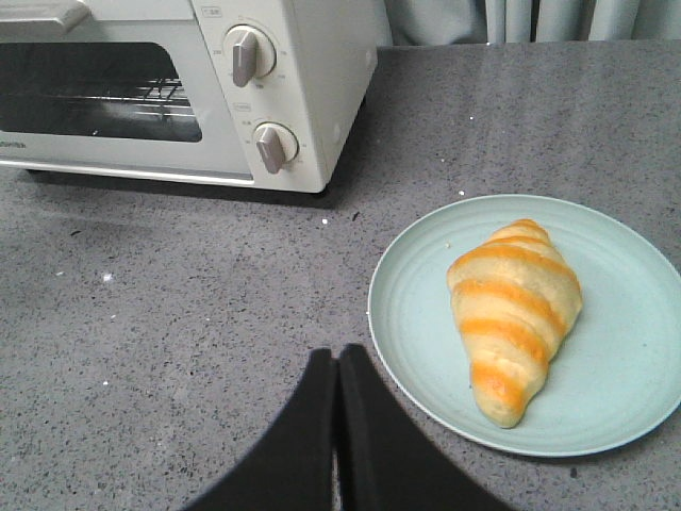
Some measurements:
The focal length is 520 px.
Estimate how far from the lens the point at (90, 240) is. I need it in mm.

472 millimeters

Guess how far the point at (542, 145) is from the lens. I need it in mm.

475 millimeters

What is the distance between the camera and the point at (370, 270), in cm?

40.5 centimeters

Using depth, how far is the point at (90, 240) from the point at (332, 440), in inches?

17.9 inches

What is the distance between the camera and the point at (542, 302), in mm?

313 millimeters

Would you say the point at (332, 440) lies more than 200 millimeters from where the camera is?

No

